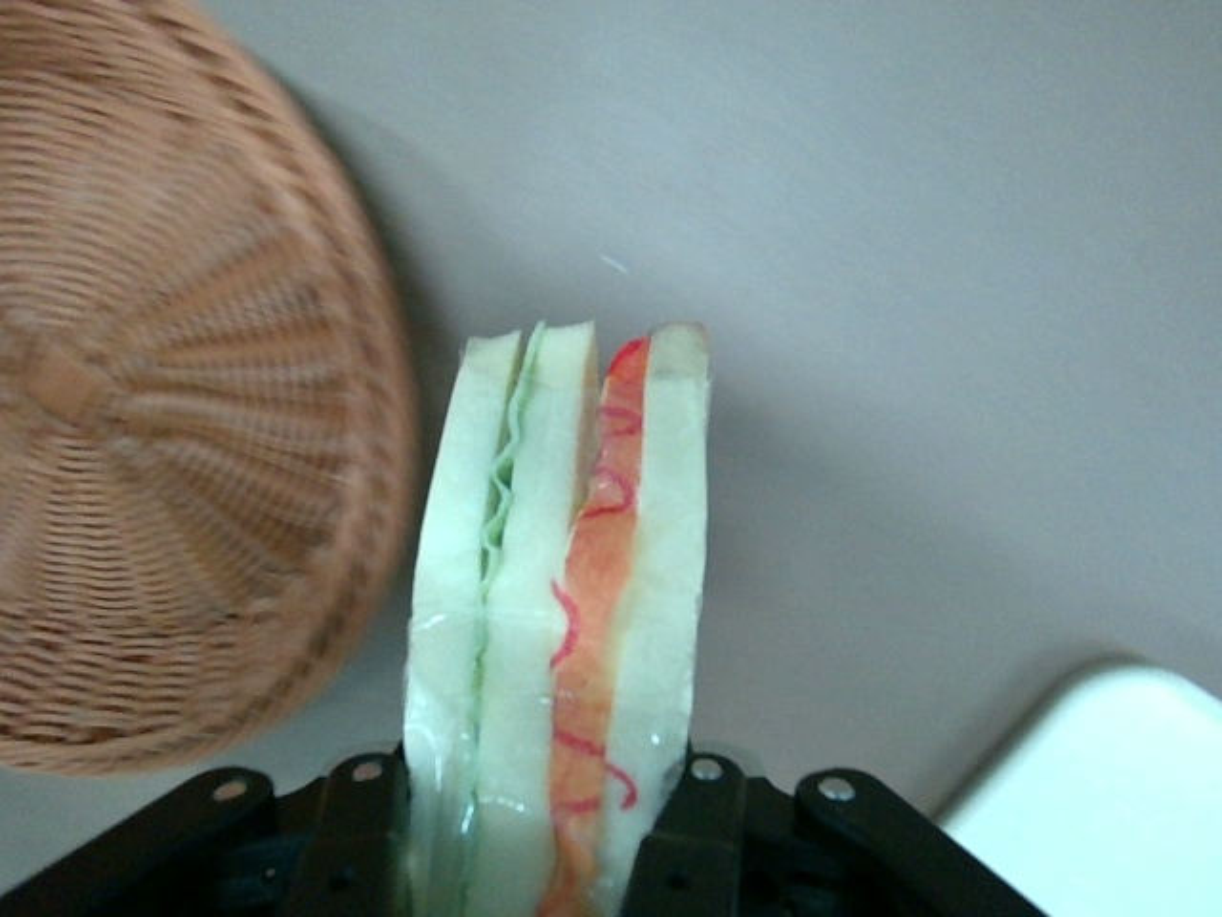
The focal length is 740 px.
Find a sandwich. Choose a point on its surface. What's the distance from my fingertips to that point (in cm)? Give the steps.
Where the fingertips would meet: pixel (561, 705), depth ≈ 16.3 cm
Sandwich: pixel (558, 583), depth ≈ 11.6 cm
Forward = object depth - fingertip depth = 11.6 - 16.3 = -4.7 cm
Right of the fingertips ≈ 0.3 cm
Down from the fingertips ≈ -3.4 cm
Straight-line distance = √(forward² + right² + down²) = √((-4.7)² + 0.3² + (-3.4)²) = 5.8 cm
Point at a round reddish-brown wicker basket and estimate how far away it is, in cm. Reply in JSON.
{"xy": [210, 400], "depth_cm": 28.1}
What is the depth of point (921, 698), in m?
0.306
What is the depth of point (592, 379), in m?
0.145
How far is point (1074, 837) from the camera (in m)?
0.316
